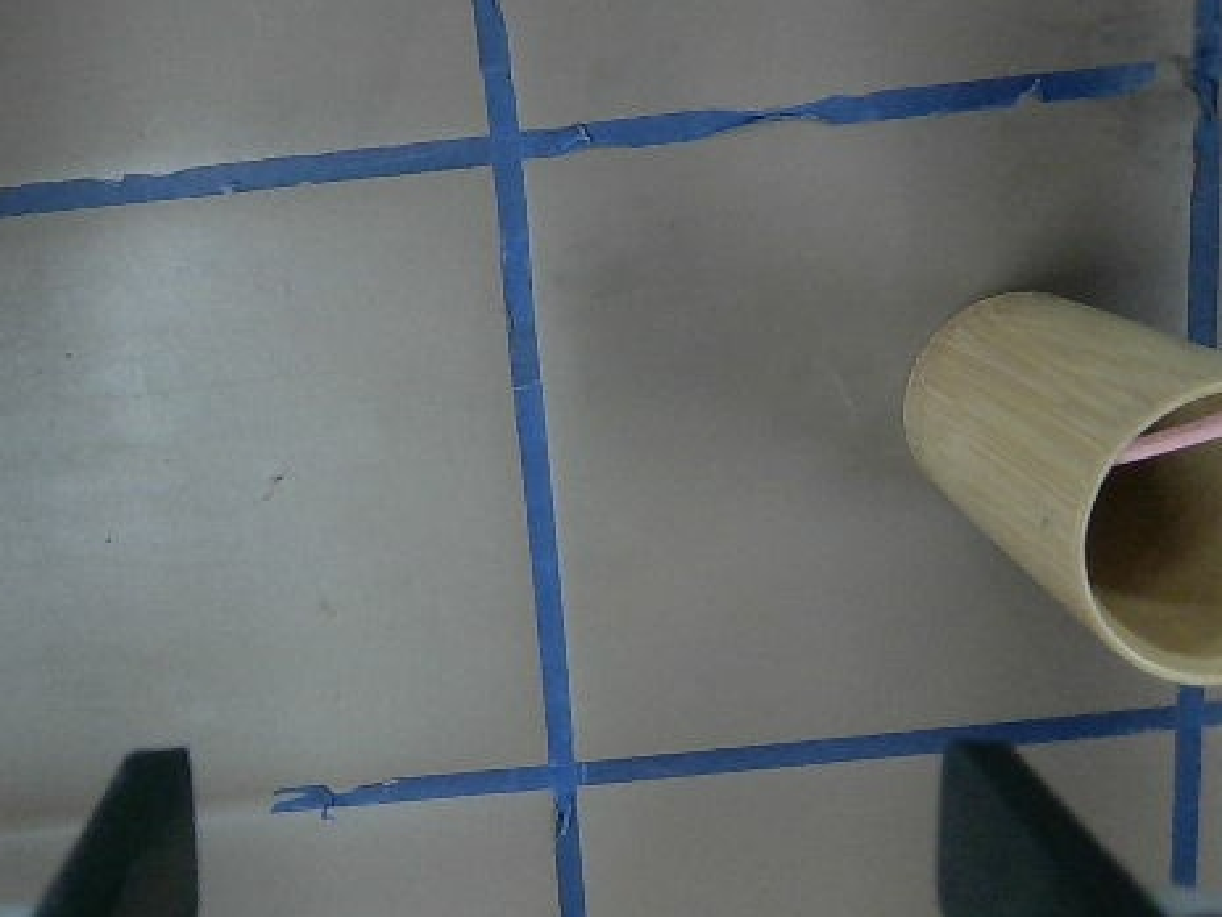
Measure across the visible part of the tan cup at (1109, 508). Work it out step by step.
Real size ≈ 8.2 cm
Endpoints: (1074, 613), (1168, 336)
Size in pixels = √((1168 − 1074)² + (613 − 336)²) = 293 px
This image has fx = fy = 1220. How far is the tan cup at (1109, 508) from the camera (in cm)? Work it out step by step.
Depth = focal length × real size ÷ size in pixels = 1220 × 8.2 ÷ 293 = 34.1 cm
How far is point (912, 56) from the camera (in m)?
0.410
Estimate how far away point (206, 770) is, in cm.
46.8
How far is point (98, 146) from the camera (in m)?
0.417
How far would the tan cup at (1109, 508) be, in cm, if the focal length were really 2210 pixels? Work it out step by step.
Depth = focal length × real size ÷ size in pixels = 2210 × 8.2 ÷ 293 = 61.8 cm
